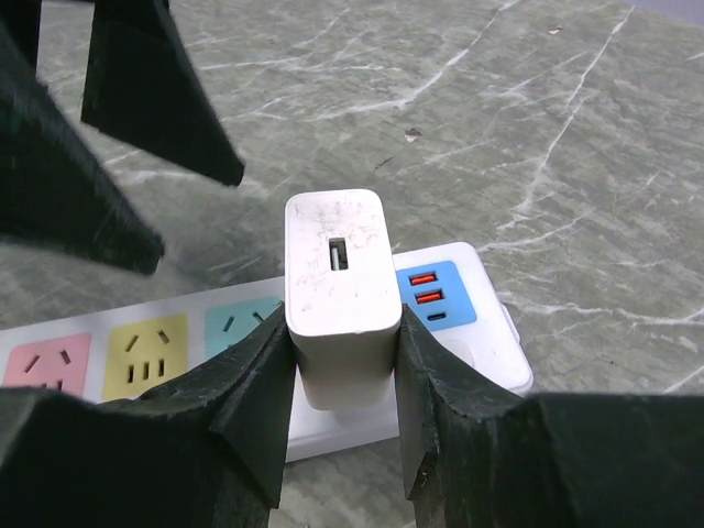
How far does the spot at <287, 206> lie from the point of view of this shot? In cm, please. It's 14.2 centimeters away.
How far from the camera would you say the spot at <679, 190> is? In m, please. I'd estimate 0.270 meters.
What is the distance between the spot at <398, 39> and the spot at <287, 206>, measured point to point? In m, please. Approximately 0.307 meters.
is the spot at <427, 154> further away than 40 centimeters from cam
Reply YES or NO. NO.
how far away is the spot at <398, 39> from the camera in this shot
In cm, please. Around 38.4 centimeters.
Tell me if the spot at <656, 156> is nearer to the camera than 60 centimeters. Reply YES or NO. YES.
